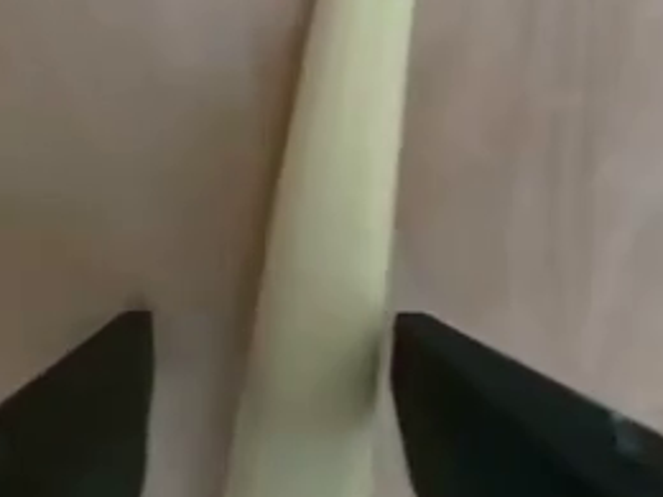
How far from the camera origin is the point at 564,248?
0.398 ft

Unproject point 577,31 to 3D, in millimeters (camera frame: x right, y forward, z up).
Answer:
(30, 109, 27)

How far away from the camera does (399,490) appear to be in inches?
5.05

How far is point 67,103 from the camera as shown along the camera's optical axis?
0.291ft

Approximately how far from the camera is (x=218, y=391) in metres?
0.11

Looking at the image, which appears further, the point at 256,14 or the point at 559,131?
the point at 559,131

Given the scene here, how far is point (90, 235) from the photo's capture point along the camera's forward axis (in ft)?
0.31

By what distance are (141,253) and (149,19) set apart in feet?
0.09

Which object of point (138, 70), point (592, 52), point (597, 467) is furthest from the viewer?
point (592, 52)

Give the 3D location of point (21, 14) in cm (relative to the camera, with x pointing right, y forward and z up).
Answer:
(-3.3, 8.3, 2.5)

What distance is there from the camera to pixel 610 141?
0.12 meters

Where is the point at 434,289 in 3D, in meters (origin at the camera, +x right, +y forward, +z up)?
(0.013, 0.116, -0.005)

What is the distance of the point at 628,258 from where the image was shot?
0.13 meters

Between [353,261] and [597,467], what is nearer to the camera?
[597,467]

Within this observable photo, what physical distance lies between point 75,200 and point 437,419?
4.7 cm

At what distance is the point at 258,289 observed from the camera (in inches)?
4.20

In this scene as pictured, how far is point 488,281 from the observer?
0.390 ft

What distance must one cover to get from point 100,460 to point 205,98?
4.3 cm

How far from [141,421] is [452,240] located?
0.156 feet

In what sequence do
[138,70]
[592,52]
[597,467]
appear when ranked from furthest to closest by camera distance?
[592,52], [138,70], [597,467]

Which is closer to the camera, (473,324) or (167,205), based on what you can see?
(167,205)

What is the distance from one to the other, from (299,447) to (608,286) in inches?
2.07
